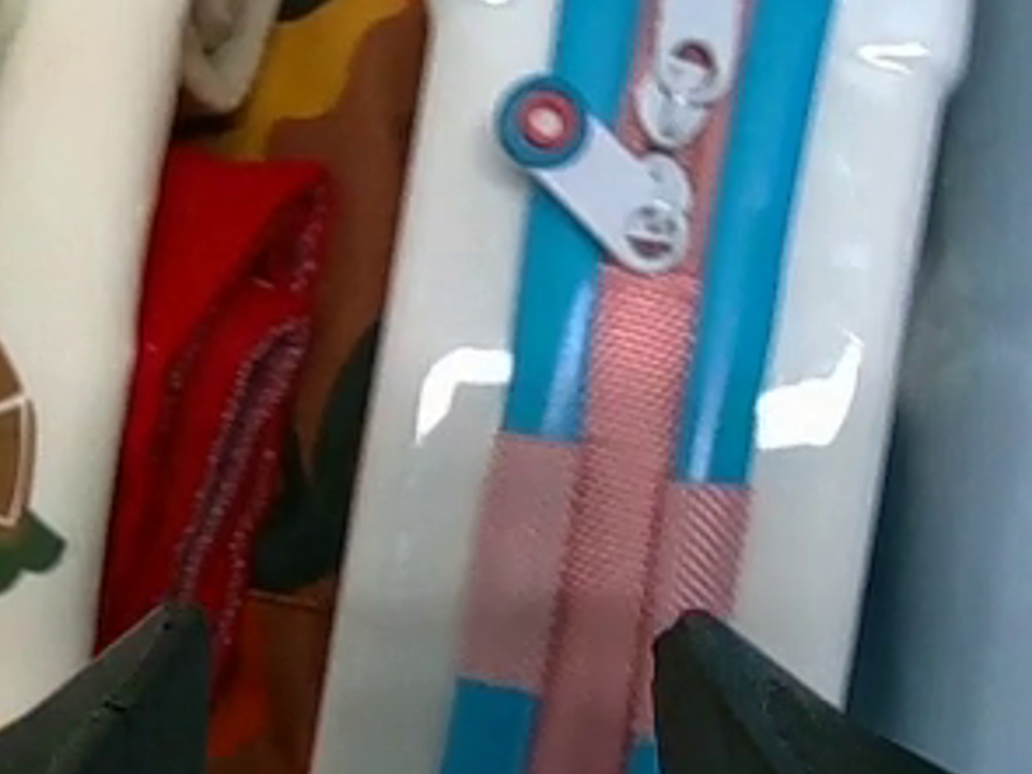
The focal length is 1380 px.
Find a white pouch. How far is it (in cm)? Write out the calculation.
Location: (820, 281)
Edge pixels: (350, 521), (858, 604)
Apparent size = √((858 - 350)² + (604 - 521)²) = 515 px
True size ≈ 7.2 cm
Distance = focal length · true size / apparent size = 1380 · 7.2 / 515 = 19.3 cm
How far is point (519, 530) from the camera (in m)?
0.190
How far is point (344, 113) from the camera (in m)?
0.278
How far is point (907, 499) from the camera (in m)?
0.217
